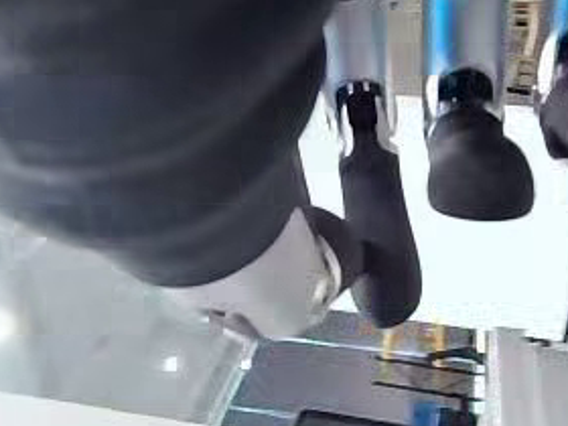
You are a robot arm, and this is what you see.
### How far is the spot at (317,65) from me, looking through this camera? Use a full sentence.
The range from the camera to the spot at (317,65) is 8.2 centimeters.

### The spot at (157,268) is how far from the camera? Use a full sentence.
The spot at (157,268) lies at roughly 9.2 centimeters from the camera.

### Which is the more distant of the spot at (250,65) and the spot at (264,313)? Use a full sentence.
Between the spot at (250,65) and the spot at (264,313), the one lying at greater depth is the spot at (264,313).

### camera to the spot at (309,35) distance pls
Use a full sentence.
In this image, the depth of the spot at (309,35) is roughly 7.4 centimeters.

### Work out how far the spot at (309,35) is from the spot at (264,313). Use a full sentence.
From the spot at (309,35) to the spot at (264,313) it is 5.6 centimeters.

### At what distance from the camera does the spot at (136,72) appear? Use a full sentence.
Measured from the camera, the spot at (136,72) is 6.6 centimeters away.

